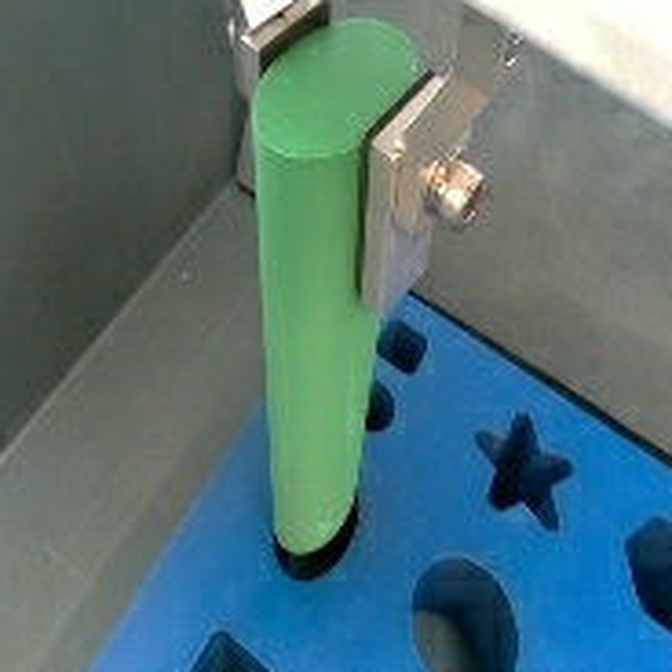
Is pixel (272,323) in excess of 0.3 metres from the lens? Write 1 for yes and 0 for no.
0
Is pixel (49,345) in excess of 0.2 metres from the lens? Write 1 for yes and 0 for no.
1
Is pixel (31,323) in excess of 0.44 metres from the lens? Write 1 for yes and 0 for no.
0
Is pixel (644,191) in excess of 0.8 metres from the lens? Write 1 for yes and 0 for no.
0
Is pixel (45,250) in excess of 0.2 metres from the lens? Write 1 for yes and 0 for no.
1
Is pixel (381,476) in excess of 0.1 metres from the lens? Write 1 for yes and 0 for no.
1
